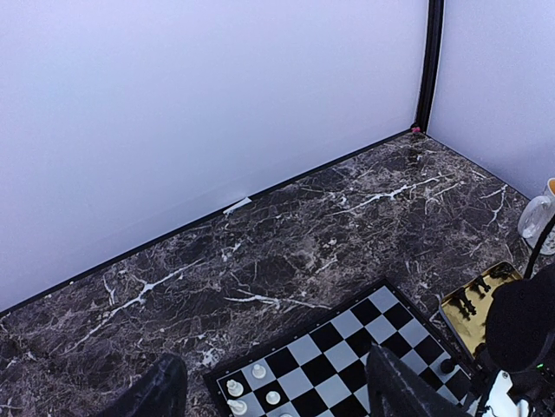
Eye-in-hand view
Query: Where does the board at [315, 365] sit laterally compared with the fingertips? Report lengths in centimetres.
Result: Right 5.0 centimetres
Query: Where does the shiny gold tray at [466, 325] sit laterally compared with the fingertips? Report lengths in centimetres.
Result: Right 27.2 centimetres
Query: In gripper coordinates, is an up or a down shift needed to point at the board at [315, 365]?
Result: Down
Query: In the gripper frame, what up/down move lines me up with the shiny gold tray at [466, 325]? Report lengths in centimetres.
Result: Down 19.6 centimetres
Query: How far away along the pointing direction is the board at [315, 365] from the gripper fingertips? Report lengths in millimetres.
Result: Approximately 153 millimetres
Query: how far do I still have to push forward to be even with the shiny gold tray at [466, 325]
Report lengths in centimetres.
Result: Approximately 17.8 centimetres
